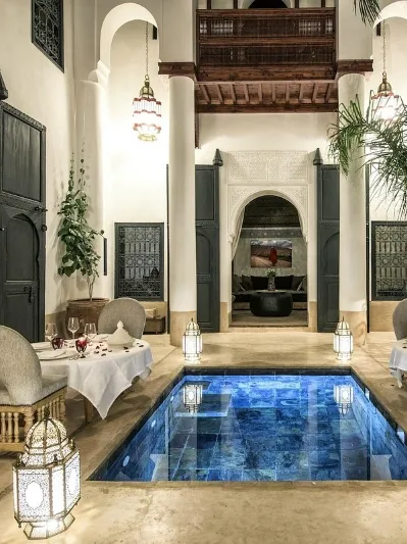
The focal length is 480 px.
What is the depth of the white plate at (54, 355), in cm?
370.6
